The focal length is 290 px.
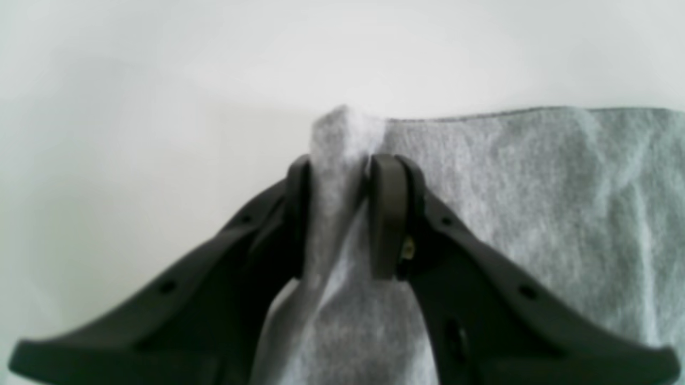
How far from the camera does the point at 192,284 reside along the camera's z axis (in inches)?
2.44

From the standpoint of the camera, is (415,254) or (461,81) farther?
(461,81)

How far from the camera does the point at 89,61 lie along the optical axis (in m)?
0.159

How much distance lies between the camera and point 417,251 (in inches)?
3.60

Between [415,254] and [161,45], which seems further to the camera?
[161,45]

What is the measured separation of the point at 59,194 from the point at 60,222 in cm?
1.5

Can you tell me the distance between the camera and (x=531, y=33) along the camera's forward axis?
0.596ft

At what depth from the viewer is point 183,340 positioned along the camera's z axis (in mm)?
57

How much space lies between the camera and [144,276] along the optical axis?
5.63 inches

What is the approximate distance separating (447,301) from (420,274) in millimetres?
14

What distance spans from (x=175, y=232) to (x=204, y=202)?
0.020m

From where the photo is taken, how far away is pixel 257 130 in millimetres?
160

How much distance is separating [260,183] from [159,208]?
0.171 feet

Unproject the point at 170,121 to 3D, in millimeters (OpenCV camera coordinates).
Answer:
(-96, -40, 156)

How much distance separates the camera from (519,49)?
0.180m

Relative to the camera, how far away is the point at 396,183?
0.291 ft

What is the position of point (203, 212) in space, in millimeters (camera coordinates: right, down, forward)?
(-74, 9, 149)

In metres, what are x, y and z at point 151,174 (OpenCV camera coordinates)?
(-0.103, -0.011, 0.151)

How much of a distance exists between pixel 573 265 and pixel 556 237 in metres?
0.017

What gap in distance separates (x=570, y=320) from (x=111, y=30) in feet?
0.778

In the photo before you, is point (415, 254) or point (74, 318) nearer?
point (415, 254)
